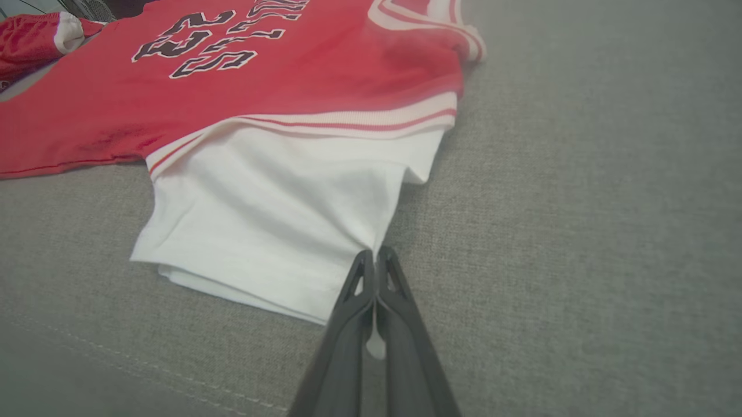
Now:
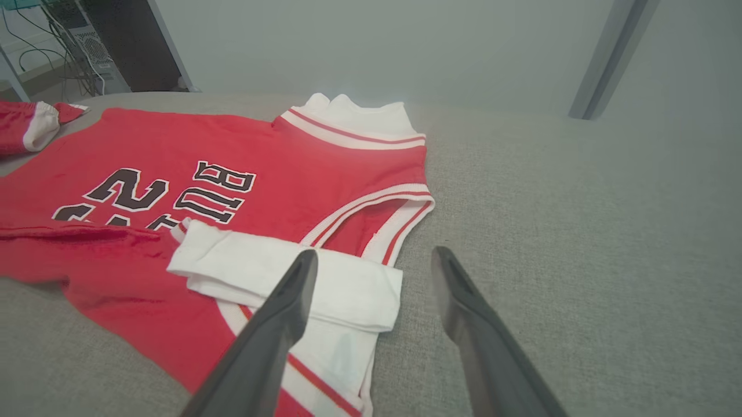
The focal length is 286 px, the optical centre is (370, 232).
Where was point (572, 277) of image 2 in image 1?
[622, 20]
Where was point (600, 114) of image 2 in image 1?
out of view
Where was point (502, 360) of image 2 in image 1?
on the gripper
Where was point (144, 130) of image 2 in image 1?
[163, 14]
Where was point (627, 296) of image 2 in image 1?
[681, 29]
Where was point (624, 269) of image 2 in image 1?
[674, 14]
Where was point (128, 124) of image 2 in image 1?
[147, 16]
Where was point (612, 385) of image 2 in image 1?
[677, 80]
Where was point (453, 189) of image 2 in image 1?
out of view
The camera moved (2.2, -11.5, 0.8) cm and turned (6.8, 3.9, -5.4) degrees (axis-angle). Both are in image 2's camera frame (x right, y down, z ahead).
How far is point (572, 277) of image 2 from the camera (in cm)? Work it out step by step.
Match in image 1: (622, 20)
Lens distortion: too large to triangulate
Estimated depth ~ 16.9 cm
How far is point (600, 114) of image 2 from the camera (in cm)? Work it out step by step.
Match in image 1: out of view, so can't triangulate
Estimated depth ~ 55.0 cm
